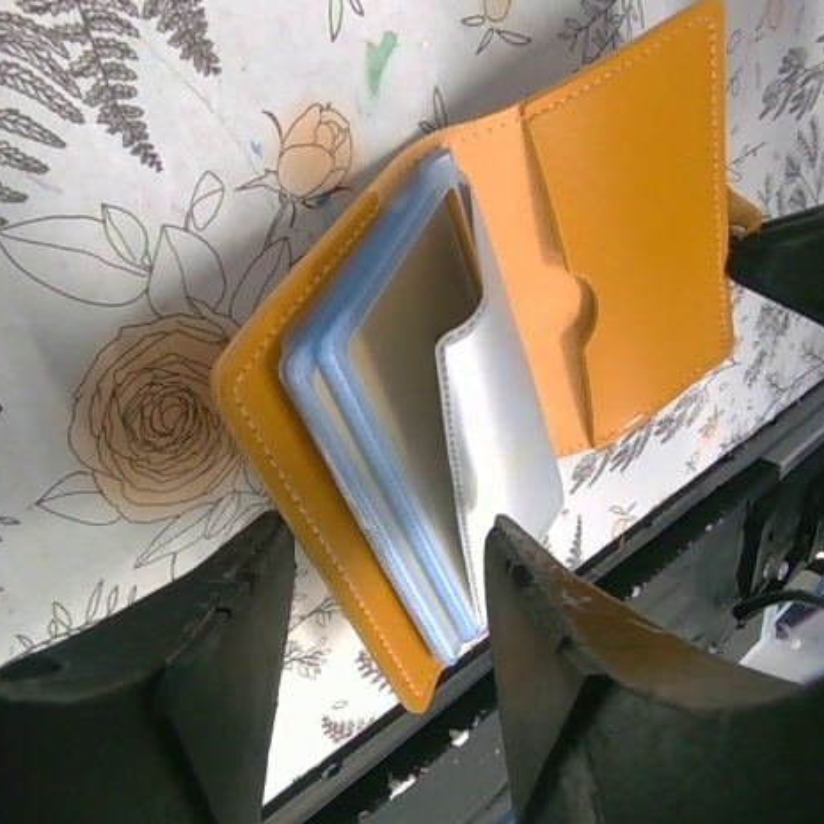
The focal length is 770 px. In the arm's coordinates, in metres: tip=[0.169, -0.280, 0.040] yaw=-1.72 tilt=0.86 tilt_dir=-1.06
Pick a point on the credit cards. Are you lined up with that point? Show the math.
Credit cards: pixel (343, 416)
Spot straight below the gripper: (385, 530)
Gap right in the picture ≈ -0.011 m
Gap up in the picture ≈ 0.027 m
Picture right, in the arm's axes = (cos(yaw), sin(yaw)) = (cos(-1.72), sin(-1.72)) = (-0.149, -0.989)
Picture up, in the arm's axes = (-sin(yaw), cos(yaw)) = (0.989, -0.149)
Move = gap right × picture right + gap up × picture up = -0.011 × (-0.149, -0.989) + 0.027 × (0.989, -0.149) = (0.028, 0.007) m
New position = tip + move = (0.169, -0.280) + (0.028, 0.007) = (0.197, -0.273) m
Length of the move = √(0.028² + 0.007²) = 0.029 m
Lined up (within 0.02 m)? 0.029 ≥ 0.02, so no
